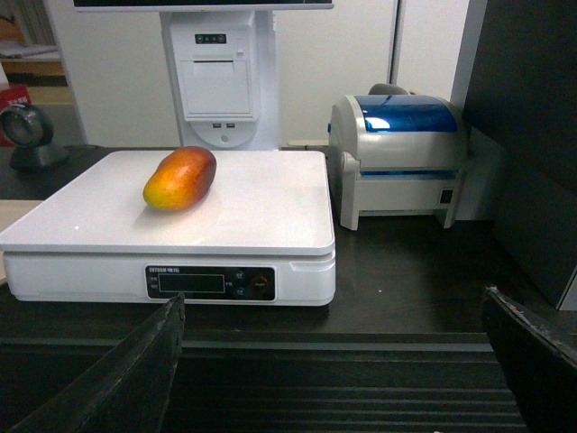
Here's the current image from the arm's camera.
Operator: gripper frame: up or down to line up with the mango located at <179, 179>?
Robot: Down.
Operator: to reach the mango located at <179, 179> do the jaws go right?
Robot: No.
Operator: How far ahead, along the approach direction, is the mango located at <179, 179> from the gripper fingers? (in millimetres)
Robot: 289 millimetres.
